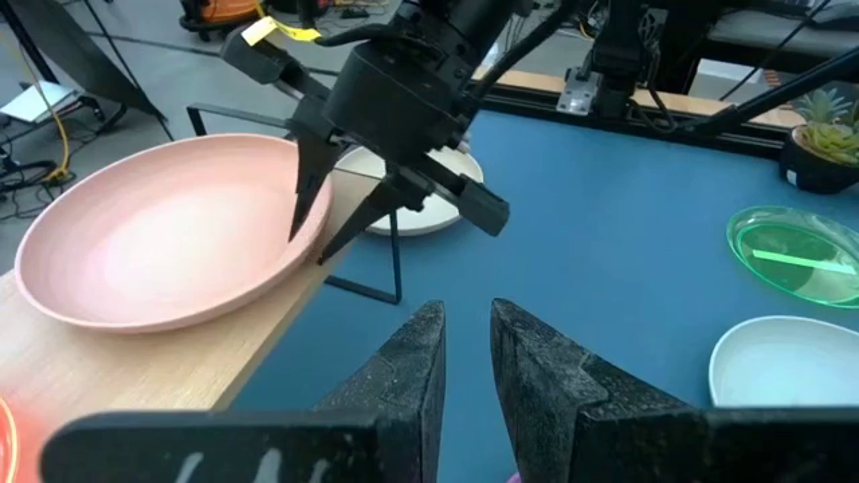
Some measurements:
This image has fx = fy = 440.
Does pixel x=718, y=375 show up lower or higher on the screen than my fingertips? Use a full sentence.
Pixel x=718, y=375 is lower in the shot.
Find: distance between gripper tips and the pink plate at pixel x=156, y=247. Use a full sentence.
Distance from the claw tips to the pink plate at pixel x=156, y=247 is estimated at 0.289 m.
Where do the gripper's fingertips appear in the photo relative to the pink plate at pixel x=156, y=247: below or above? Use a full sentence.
In the photo, the gripper's fingertips are below the pink plate at pixel x=156, y=247.
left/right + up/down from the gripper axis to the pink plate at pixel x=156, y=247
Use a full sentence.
The alignment correction needed for the pink plate at pixel x=156, y=247 in the tool frame is 0.209 m to the left and 0.051 m down.
